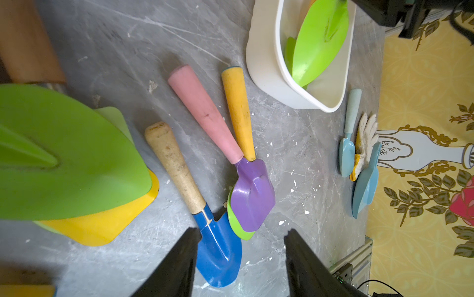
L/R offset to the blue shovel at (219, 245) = Left 21 mm
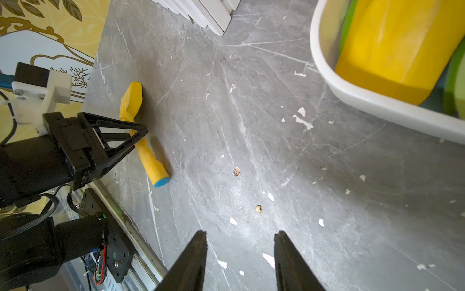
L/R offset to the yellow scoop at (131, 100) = Left 186 mm
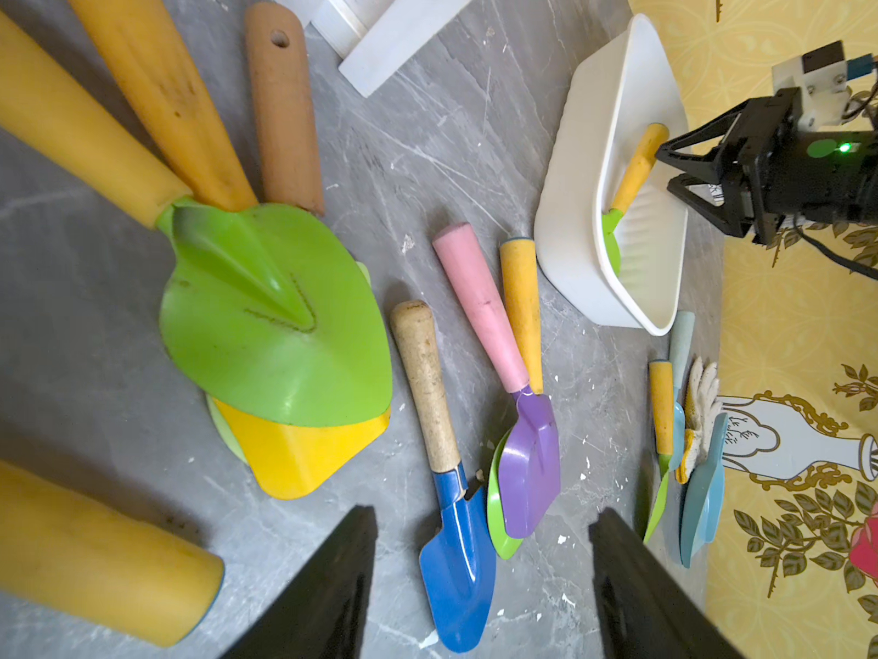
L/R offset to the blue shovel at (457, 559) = Left 10 mm
